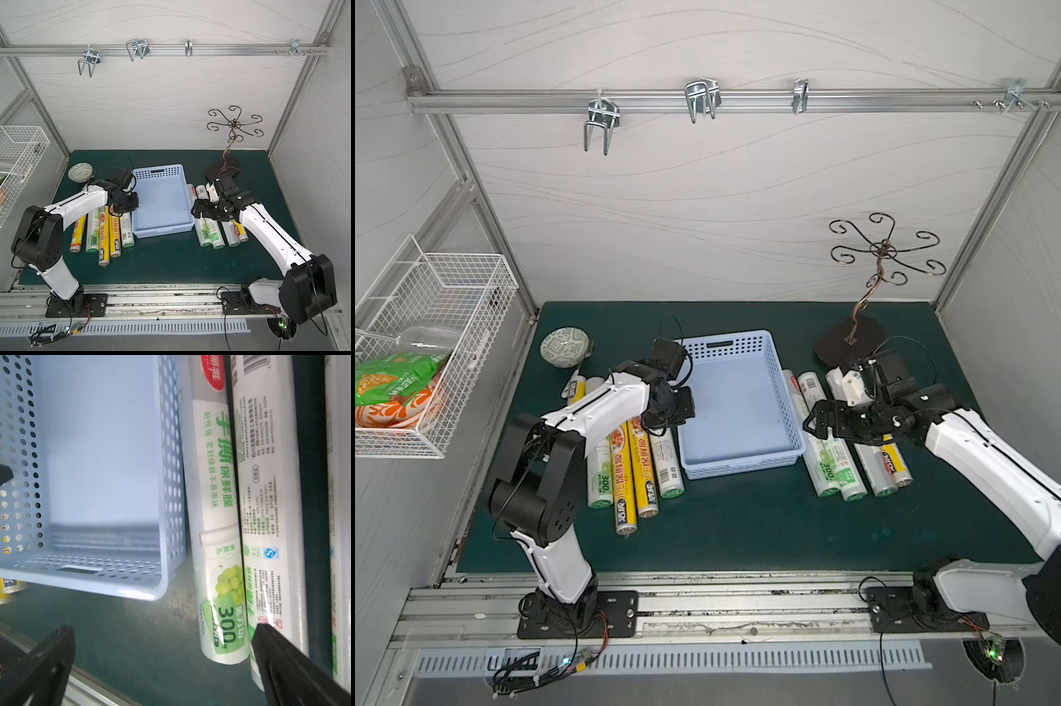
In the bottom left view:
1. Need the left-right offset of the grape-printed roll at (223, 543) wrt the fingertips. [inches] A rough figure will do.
2 in to the right
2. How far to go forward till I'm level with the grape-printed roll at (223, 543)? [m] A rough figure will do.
0.10 m
